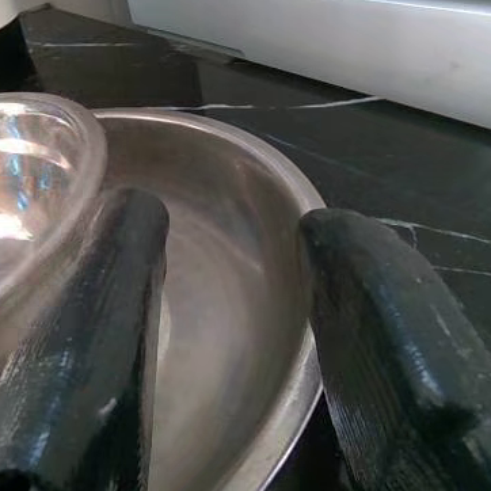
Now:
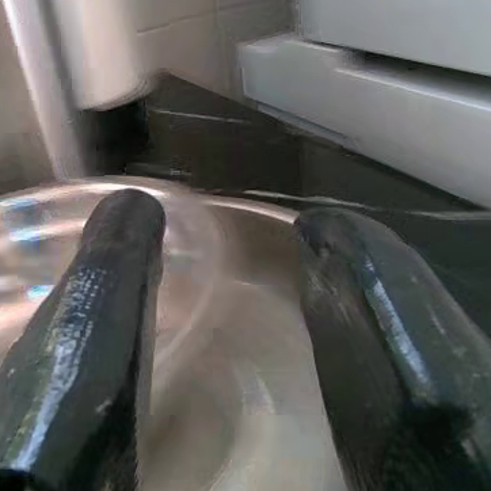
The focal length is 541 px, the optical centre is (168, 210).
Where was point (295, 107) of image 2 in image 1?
[183, 27]
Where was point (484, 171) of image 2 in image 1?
[365, 61]
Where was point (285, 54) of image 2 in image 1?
out of view
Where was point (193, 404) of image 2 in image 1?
hidden
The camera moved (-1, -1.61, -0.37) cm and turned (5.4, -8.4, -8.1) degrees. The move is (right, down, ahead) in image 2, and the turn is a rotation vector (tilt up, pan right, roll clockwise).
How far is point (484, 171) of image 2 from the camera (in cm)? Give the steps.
In image 1: (365, 61)
Lens distortion: small
With the camera's turn undone = (365, 61) rotated by (-5.4, 8.4, 8.1) degrees = (472, 142)
Parallax in y = 142 − 171 = -29 px
Pixels from centre = 142 − 210 = -68 px
Depth = (focal length × move down − pixels from centre × move ahead) / parallax = (541 × (-1.61) − (-68) × (-0.37)) / (-29) = (-871.01 − 25.16) / (-29) = -896.17 / (-29) = 30.9 cm
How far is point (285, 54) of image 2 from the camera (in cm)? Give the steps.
In image 1: out of view, so can't triangulate
Depth by eye ≈ 48.3 cm
